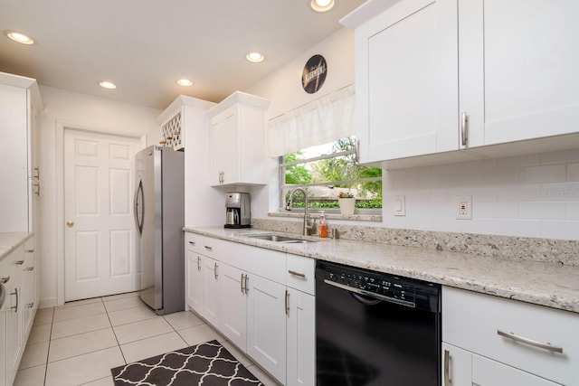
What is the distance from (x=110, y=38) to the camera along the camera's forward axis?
2314 mm

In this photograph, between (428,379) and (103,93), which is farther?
(103,93)

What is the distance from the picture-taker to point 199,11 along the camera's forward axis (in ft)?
6.58

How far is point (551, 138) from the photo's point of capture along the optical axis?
103 centimetres

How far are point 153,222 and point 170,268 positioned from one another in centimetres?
51

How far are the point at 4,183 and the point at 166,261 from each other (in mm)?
1472

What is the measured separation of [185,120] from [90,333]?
2.24 metres

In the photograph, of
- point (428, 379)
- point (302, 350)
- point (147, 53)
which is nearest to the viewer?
point (428, 379)

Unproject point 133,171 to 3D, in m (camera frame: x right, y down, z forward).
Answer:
(-2.09, -0.29, 3.83)

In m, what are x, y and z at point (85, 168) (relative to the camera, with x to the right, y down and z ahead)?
(-2.52, -0.30, 3.54)

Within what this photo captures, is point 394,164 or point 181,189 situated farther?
point 181,189

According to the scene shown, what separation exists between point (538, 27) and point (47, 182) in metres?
4.25

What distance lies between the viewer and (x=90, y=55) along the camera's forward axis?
258 centimetres

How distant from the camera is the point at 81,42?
2379mm

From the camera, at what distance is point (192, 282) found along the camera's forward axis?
9.59 ft

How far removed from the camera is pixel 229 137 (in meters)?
2.96

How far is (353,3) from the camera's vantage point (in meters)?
1.93

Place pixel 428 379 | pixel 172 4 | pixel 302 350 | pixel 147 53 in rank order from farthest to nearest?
1. pixel 147 53
2. pixel 172 4
3. pixel 302 350
4. pixel 428 379

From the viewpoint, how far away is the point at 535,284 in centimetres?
87

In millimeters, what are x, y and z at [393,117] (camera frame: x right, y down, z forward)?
(529, -384, 1465)

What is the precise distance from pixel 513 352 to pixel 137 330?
9.11ft

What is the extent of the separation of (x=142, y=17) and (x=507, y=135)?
7.77 ft
